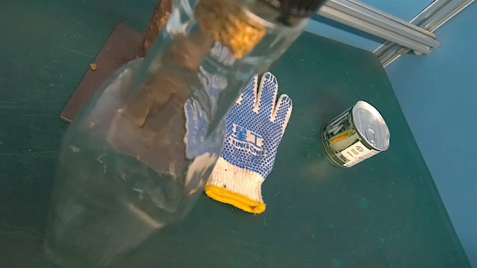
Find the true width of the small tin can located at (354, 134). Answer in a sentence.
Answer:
From the image, the width of the small tin can located at (354, 134) is estimated at 0.092 meters.
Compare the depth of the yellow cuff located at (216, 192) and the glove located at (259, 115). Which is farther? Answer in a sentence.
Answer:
Of the yellow cuff located at (216, 192) and the glove located at (259, 115), the one sitting further away is the glove.
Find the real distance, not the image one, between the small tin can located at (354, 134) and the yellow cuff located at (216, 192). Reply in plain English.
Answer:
Straight-line distance, the small tin can located at (354, 134) to the yellow cuff located at (216, 192): 0.213 meters.
